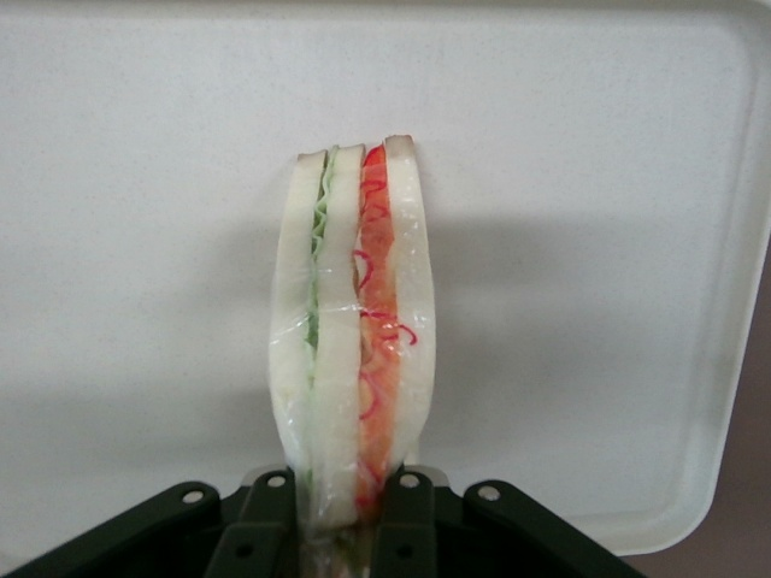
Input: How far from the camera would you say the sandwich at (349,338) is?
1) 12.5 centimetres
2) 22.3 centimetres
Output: 1
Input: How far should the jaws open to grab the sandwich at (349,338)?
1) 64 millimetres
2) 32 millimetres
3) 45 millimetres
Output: 3
